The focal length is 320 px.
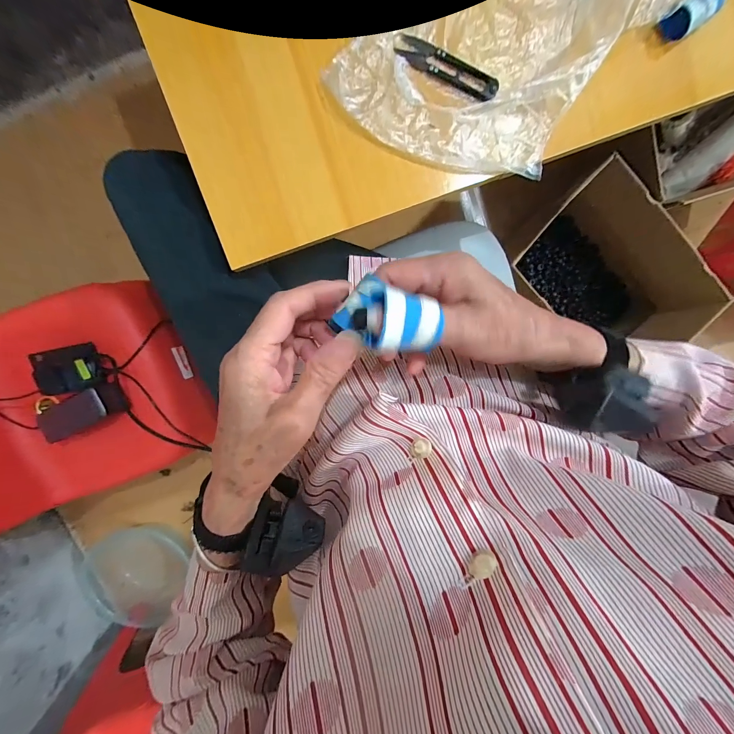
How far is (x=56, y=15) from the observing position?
64.9cm

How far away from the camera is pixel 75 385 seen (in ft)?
1.69

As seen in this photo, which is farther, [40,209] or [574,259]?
[40,209]

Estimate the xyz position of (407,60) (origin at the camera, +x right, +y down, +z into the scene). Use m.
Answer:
(0.038, -0.290, 0.304)

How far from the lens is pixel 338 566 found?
18.0 centimetres

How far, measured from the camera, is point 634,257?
26.90 inches

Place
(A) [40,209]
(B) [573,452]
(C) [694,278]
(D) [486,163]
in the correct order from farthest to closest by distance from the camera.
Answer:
1. (A) [40,209]
2. (C) [694,278]
3. (D) [486,163]
4. (B) [573,452]

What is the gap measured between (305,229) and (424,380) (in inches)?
8.11

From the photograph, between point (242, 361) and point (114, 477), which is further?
point (114, 477)

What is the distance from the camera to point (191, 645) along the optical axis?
0.771 ft

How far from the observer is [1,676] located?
2.228ft

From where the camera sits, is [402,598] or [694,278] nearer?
[402,598]

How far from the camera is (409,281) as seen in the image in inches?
7.51

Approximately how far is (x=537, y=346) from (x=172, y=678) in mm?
342

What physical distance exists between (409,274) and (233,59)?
309 millimetres

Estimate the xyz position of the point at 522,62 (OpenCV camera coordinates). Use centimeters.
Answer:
(14.9, -29.2, 30.7)

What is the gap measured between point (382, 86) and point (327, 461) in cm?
34.8

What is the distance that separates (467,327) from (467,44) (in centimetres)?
31.2

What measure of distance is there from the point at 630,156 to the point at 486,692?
0.78 meters

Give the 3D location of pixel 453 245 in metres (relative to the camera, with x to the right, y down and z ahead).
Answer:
(0.119, -0.169, 0.444)

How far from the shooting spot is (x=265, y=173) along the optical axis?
32.5 cm

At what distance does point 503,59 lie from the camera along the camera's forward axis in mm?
308

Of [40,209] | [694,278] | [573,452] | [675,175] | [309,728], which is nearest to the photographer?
[309,728]
